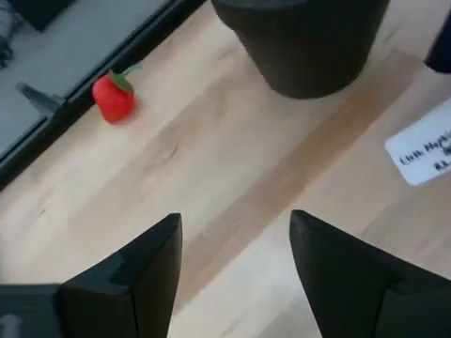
- does the red strawberry fall within 17 cm of gripper tips
A. No
B. Yes
- A
